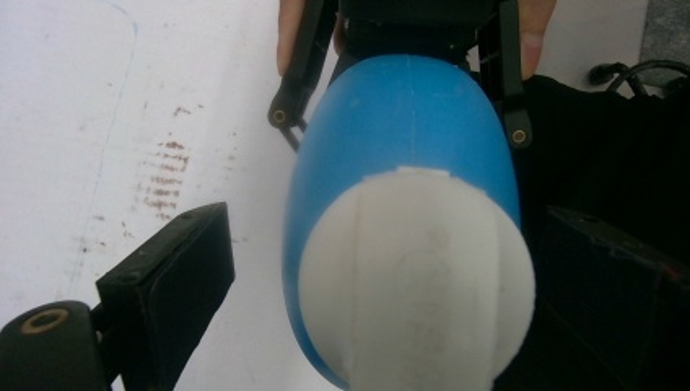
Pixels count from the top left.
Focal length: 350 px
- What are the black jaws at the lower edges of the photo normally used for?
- They are normally used for grasping and holding objects.
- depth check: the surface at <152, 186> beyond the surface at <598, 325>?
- yes
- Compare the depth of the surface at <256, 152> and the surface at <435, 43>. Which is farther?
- The surface at <256, 152> sits farther back.
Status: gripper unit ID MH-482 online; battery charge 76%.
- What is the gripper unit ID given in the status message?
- The gripper unit ID is MH-482.
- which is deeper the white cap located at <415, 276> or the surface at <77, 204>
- The surface at <77, 204> is further.
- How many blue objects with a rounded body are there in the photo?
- There is one blue object with a rounded body.
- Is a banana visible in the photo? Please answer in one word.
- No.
